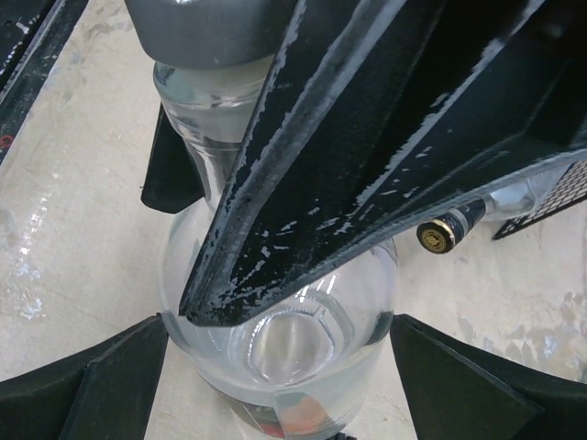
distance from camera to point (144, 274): 264mm
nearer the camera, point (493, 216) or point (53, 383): Point (53, 383)
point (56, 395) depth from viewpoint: 72mm
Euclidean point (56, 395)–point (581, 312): 458mm
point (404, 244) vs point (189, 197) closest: Point (189, 197)
